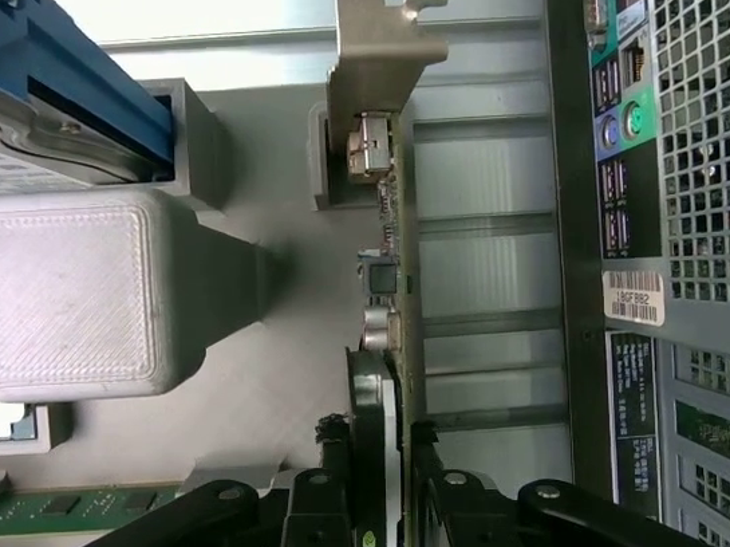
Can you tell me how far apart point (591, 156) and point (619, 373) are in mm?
83

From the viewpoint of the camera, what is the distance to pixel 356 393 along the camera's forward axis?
5.36 inches

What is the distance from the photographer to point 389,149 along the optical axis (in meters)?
0.139

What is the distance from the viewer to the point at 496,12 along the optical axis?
21.5 cm

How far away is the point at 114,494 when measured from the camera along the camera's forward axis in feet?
0.654

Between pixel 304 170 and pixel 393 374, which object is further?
pixel 304 170

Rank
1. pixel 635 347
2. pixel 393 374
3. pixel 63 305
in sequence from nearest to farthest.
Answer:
pixel 63 305
pixel 393 374
pixel 635 347

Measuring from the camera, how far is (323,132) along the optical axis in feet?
0.562

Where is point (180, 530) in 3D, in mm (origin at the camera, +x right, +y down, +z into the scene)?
(-31, 43, 86)

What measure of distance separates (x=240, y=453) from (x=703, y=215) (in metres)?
0.180

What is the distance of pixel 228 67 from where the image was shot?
213mm

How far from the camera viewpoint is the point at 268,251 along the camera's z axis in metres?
0.210

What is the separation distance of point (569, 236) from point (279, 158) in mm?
117

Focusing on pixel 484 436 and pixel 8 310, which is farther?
pixel 484 436

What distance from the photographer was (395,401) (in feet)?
0.444

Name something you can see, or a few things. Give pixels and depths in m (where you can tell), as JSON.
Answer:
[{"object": "gpu", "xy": [390, 221]}, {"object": "green memory stick", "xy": [48, 510], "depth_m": 0.188}, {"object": "grey printed block", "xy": [68, 295], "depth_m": 0.068}]

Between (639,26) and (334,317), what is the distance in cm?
14.4

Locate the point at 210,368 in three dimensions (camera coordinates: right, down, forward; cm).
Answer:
(-6.2, 3.8, 20.9)
